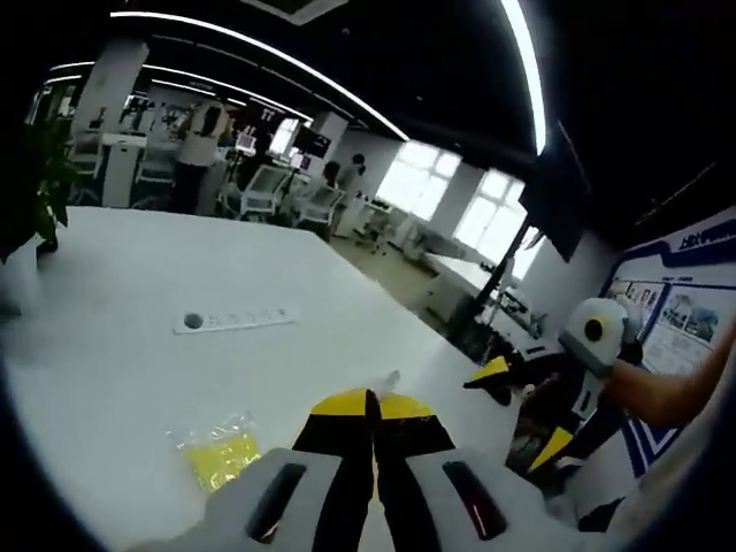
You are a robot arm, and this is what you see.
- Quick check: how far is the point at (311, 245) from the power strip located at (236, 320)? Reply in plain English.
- Just about 0.64 meters.
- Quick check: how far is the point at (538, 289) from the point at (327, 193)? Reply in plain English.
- Just about 3.81 meters.
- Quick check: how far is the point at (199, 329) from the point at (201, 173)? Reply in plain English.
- Just about 2.58 meters.
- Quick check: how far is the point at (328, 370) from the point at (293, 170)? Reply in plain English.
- Just about 3.54 meters.
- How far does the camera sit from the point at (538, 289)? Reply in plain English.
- Depth: 3.61 meters.
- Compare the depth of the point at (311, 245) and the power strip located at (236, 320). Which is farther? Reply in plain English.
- The point at (311, 245) is further away.
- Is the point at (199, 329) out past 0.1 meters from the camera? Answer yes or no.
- yes
